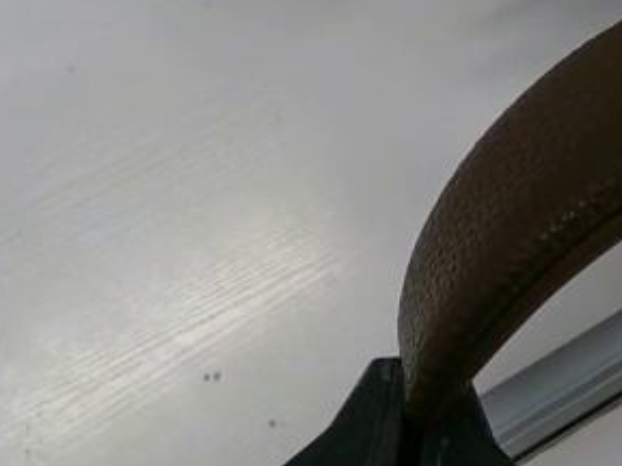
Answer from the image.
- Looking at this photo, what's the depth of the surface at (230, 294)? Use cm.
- Roughly 47 cm.
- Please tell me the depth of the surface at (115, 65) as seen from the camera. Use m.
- Somewhere near 0.48 m.
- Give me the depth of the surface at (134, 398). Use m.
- About 0.47 m.
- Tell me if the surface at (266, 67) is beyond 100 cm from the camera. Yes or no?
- no
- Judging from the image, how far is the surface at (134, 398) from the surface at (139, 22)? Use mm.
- Somewhere around 200 mm.
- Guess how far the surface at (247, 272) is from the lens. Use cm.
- It's 47 cm away.
